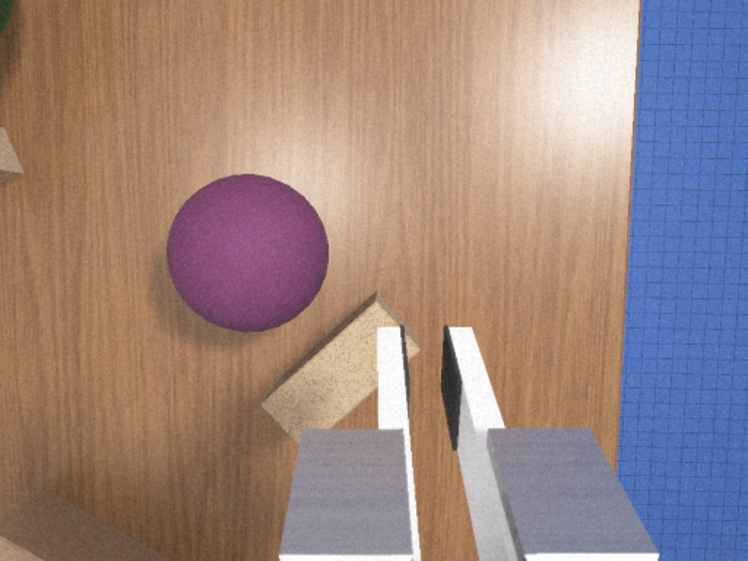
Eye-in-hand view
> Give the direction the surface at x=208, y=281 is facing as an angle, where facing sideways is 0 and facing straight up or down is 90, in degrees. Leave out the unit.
67
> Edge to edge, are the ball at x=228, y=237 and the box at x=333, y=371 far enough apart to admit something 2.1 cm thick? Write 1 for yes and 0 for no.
0
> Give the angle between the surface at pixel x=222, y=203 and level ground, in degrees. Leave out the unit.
38
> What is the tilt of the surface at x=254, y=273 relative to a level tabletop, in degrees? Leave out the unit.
21
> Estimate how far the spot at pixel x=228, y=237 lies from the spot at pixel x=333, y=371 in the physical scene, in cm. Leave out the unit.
5.9
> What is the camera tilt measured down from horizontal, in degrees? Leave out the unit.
85
